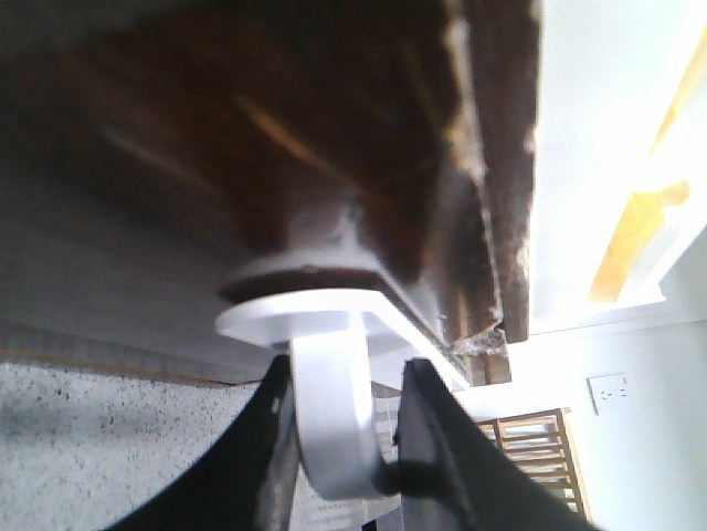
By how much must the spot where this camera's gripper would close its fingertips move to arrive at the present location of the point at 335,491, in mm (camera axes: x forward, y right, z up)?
(-20, -3, -11)

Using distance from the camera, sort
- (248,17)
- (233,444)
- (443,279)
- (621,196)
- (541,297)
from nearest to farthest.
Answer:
(248,17)
(233,444)
(443,279)
(621,196)
(541,297)

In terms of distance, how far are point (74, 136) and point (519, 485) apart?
70mm

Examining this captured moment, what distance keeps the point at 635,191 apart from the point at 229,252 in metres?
0.12

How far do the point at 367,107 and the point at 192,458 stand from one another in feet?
1.06

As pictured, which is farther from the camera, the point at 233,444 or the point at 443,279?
the point at 443,279

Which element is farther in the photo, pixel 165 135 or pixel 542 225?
pixel 542 225

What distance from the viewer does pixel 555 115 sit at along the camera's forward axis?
0.356 feet

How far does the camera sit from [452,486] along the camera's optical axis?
7.5 cm

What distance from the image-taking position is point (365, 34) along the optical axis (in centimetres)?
6.0

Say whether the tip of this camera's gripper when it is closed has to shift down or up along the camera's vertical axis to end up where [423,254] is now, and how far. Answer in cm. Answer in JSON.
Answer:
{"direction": "up", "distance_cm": 3.1}

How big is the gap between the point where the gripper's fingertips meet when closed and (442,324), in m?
0.05

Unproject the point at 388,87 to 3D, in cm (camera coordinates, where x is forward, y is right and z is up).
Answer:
(6.8, 0.4, 1.9)

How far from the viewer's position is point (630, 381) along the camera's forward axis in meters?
1.56

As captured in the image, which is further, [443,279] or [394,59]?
[443,279]

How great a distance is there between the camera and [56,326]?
0.10 m

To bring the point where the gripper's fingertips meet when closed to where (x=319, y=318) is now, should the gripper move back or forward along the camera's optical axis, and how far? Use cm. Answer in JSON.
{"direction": "back", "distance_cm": 2.3}

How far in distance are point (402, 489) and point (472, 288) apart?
55mm

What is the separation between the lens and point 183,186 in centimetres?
7.4

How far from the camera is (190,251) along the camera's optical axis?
0.09 meters

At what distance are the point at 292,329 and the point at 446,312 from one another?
0.206 feet

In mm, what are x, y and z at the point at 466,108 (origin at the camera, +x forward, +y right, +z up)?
(78, 16, 19)

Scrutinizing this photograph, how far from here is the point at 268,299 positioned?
3.62 inches

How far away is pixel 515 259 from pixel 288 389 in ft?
0.29

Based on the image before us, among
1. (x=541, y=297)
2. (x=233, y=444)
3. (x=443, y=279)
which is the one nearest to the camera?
(x=233, y=444)

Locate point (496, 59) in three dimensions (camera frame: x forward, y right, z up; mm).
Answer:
(72, 19, 24)

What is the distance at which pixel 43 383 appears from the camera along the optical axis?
9.57 inches
